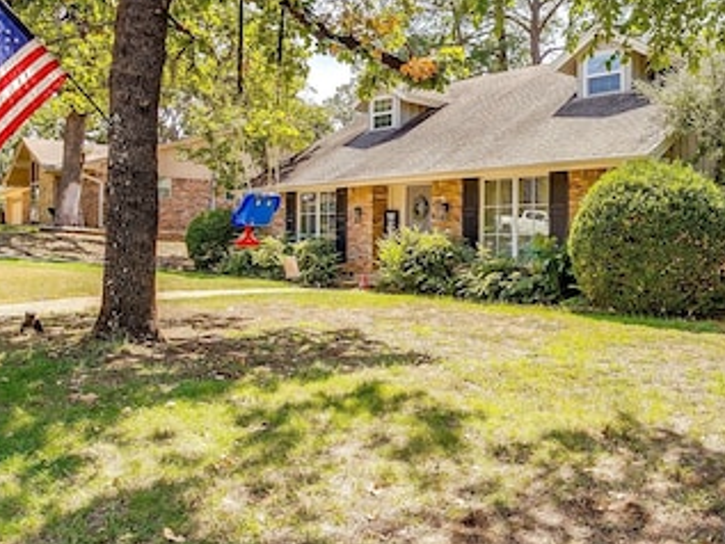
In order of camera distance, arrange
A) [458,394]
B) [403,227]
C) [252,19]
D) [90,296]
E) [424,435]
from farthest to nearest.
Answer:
1. [403,227]
2. [90,296]
3. [252,19]
4. [458,394]
5. [424,435]

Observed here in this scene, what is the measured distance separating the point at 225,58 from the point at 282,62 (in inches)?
71.7

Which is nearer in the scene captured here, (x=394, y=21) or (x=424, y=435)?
(x=424, y=435)

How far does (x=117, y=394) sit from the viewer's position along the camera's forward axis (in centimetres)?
577

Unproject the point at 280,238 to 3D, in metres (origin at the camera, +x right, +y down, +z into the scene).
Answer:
(-2.20, -0.98, 20.42)

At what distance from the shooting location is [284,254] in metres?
18.3

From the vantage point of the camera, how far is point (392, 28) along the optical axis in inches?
330

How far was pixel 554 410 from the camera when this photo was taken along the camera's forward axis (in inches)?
210

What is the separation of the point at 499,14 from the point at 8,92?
197 inches

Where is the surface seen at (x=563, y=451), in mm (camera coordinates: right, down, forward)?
(1345, 1189, 4508)

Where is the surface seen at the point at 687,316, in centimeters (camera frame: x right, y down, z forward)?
(504, 70, 1014)

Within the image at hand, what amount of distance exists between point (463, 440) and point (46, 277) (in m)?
12.3

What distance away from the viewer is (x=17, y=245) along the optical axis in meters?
22.0

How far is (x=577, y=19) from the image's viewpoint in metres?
5.75

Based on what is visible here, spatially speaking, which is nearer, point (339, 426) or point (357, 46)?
point (339, 426)

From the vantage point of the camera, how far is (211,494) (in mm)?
4012

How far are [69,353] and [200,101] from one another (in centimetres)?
1853

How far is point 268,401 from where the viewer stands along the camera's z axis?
5.59 metres

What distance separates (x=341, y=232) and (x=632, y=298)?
963 centimetres

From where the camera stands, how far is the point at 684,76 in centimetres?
1111

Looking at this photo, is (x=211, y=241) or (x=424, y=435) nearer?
(x=424, y=435)

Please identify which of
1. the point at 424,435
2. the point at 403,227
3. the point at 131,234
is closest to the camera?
the point at 424,435

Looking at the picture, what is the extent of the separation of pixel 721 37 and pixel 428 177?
9876 mm
